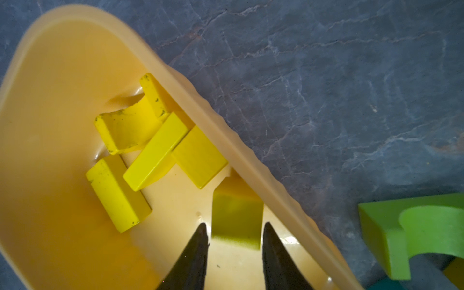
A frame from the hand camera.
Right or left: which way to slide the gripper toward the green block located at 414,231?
right

